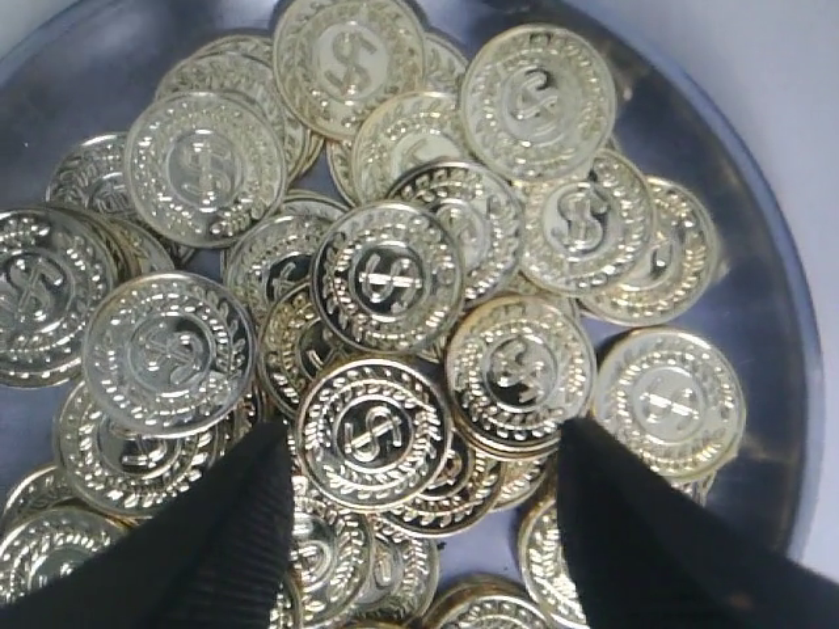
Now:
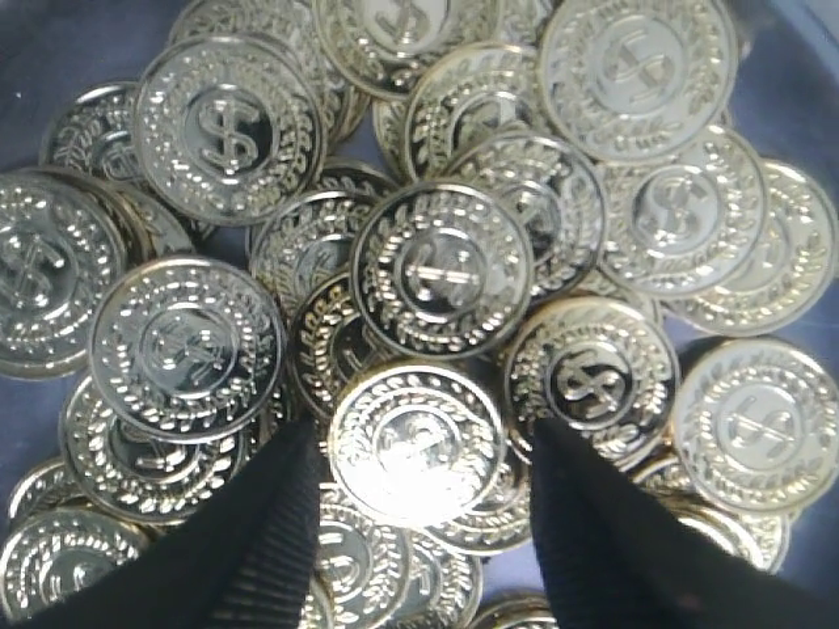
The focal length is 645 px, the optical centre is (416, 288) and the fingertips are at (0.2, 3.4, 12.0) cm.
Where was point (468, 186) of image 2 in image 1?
[407, 205]
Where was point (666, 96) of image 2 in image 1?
[562, 127]
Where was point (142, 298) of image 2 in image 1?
[130, 308]
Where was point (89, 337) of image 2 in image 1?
[83, 344]
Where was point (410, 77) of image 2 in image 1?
[356, 121]
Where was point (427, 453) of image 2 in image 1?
[382, 439]
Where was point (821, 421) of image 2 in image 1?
[719, 395]
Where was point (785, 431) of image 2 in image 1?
[690, 406]
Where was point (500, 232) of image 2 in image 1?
[436, 242]
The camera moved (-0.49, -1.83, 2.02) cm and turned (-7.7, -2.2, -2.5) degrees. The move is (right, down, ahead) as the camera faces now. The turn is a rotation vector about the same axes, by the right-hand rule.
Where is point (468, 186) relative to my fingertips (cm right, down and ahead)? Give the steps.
Match in image 1: (407, 205)
Lens distortion: small
With the camera's turn undone = (407, 205) rotated by (7.7, 2.2, 2.5) degrees = (438, 115)
Shift in y = 115 − 186 = -71 px
Pixels from centre = 115 − 288 = -173 px
Depth = (focal length × move down − pixels from centre × move ahead) ÷ shift = (645 × (-1.83) − (-173) × 2.02) ÷ (-71) = (-1180.35 − (-349.46)) ÷ (-71) = -830.89 ÷ (-71) = 11.7 cm
Right of the camera = (x − centre x) × depth ÷ focal length = (468 − 416) × 11.7 ÷ 645 = 0.9 cm
Down from the camera = (y − centre y) × depth ÷ focal length = (186 − 288) × 11.7 ÷ 645 = -1.9 cm
Offset = (right, down, depth) − fingertips = (0.9, -1.9, 11.7) − (0.2, 3.4, 12.0) = (0.7, -5.3, -0.3) cm
Is that point where the fingertips would close? no
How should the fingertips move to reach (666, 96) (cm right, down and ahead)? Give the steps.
Match in image 1: (562, 127)
Lens distortion: small
With the camera's turn undone = (562, 127) rotated by (7.7, 2.2, 2.5) degrees = (605, 37)
Shift in x = 605 − 666 = -61 px
Pixels from centre = 605 − 416 = 189 px
Depth = (focal length × move right − pixels from centre × move ahead) ÷ shift = (645 × (-0.49) − 189 × 2.02) ÷ (-61) = (-316.05 − 381.78) ÷ (-61) = -697.83 ÷ (-61) = 11.4 cm
Right of the camera = (x − centre x) × depth ÷ focal length = (666 − 416) × 11.4 ÷ 645 = 4.4 cm
Down from the camera = (y − centre y) × depth ÷ focal length = (96 − 288) × 11.4 ÷ 645 = -3.4 cm
Offset = (right, down, depth) − fingertips = (4.4, -3.4, 11.4) − (0.2, 3.4, 12.0) = (4.2, -6.8, -0.6) cm
Is that point where the fingertips would close? no
